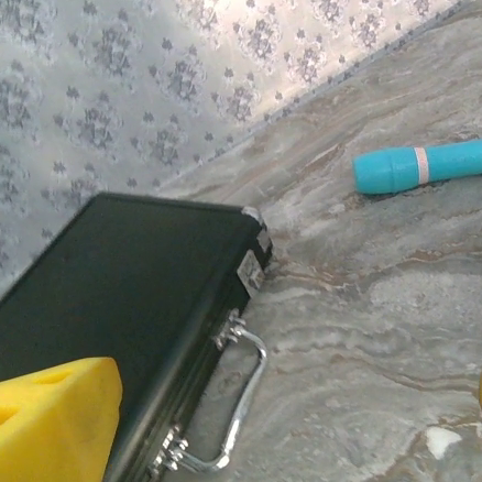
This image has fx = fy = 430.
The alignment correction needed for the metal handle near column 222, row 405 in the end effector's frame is 56 millimeters to the left and 200 millimeters down.
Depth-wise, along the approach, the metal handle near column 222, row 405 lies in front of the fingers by 167 millimeters.
